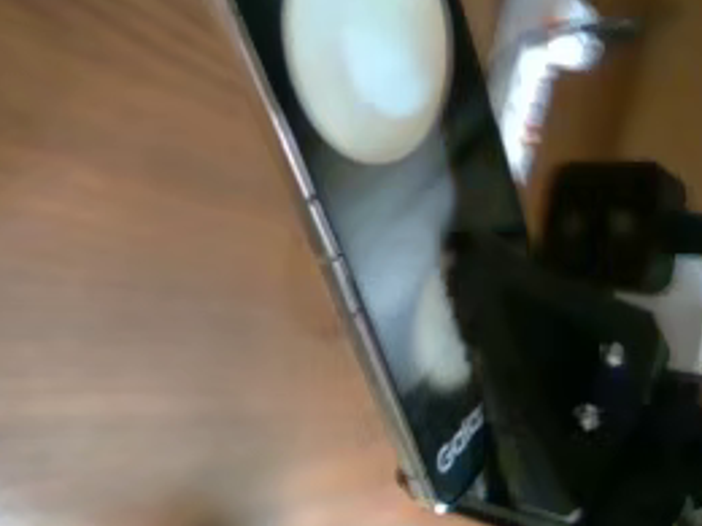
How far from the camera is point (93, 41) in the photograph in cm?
36.0

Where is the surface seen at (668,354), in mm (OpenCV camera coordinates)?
(98, 28, 284)

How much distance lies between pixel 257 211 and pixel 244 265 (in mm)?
31

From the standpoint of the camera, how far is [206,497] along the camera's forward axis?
517 millimetres

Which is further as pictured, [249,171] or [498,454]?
[249,171]

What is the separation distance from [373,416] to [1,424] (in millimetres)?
356

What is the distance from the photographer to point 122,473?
0.447 m

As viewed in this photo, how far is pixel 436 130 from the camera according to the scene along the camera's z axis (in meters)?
0.214

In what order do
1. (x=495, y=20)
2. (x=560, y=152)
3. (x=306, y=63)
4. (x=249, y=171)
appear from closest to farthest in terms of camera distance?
(x=306, y=63), (x=249, y=171), (x=495, y=20), (x=560, y=152)

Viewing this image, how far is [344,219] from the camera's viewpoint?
0.194 metres

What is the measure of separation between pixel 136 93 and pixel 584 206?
0.201m

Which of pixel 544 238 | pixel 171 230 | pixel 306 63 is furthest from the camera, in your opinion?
pixel 171 230

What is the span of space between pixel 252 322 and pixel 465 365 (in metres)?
0.285

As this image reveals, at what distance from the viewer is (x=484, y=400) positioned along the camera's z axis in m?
0.240

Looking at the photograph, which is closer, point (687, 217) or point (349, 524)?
point (687, 217)

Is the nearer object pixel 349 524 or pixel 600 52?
pixel 349 524

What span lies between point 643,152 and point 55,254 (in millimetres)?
810

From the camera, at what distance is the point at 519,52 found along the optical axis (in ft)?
2.272

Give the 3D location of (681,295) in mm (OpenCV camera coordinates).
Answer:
(105, 10, 292)

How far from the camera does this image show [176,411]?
1.547 feet

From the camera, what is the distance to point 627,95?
1045mm

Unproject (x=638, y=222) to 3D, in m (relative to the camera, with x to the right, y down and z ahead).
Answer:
(0.094, -0.014, 0.299)
